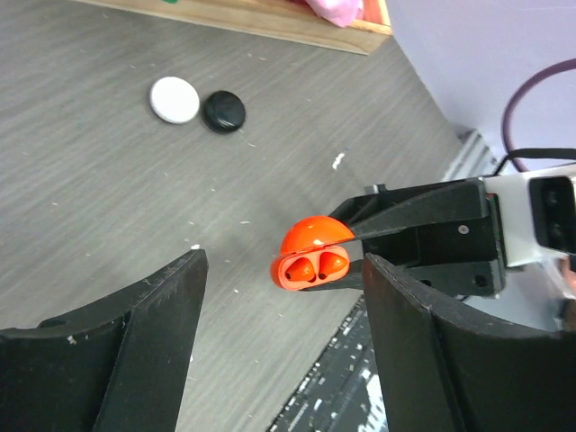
(1) Looking at the image, how far left or right of the fingertips is the black puck @ (222,110)? I need it in centimetres. Leave out the unit. Count right as positive.
Solution: -7.1
(2) Looking at the image, how far left or right of the fingertips is the white puck @ (175,101)? I need it in centimetres. Leave out the unit. Count right as positive.
Solution: -11.7
(3) Advance the TCP 10 cm along its approach direction: would it remain short of the white puck @ (175,101)?
Solution: Yes.
(4) How far does the hand have to reach forward to get level with the black puck @ (222,110)? I need it in centimetres. Leave out the unit.
Solution: 25.7
